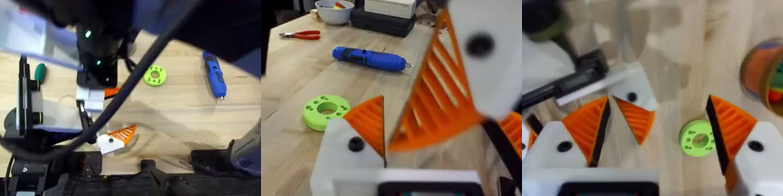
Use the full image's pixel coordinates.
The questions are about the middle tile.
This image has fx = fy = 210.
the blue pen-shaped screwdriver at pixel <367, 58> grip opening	44 millimeters.
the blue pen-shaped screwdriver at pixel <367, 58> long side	231 millimeters.
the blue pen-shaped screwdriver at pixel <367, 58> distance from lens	557 millimeters.
